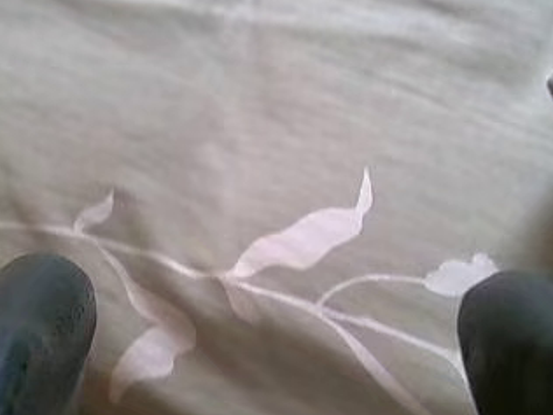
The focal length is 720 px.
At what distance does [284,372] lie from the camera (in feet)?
0.89

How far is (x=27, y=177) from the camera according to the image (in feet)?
0.91

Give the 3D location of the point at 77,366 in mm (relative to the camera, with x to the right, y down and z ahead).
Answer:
(-27, 21, 90)

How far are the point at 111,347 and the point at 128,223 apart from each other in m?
0.05

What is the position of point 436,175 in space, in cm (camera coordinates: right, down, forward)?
(6.6, -1.2, 29.2)

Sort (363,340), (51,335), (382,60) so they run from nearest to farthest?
(51,335)
(363,340)
(382,60)

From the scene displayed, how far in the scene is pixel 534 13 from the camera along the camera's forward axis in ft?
1.06

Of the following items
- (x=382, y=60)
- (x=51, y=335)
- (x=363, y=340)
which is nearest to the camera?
(x=51, y=335)

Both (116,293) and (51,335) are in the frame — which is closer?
(51,335)

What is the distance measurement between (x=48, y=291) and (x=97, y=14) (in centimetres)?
24.2

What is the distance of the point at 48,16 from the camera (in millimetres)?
298

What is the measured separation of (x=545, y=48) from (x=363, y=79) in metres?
0.08

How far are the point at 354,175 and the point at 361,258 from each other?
0.115 ft

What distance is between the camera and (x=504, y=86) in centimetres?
30.9

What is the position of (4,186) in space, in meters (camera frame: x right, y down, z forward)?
(-0.110, -0.009, 0.275)

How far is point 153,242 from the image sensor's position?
0.28 meters

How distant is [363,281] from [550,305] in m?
0.19

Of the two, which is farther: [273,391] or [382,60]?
[382,60]

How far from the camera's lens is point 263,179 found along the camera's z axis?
0.29 m

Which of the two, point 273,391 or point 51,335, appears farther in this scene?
point 273,391

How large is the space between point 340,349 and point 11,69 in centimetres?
17.9

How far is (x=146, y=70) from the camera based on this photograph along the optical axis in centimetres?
29.6

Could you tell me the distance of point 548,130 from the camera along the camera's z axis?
30.3cm
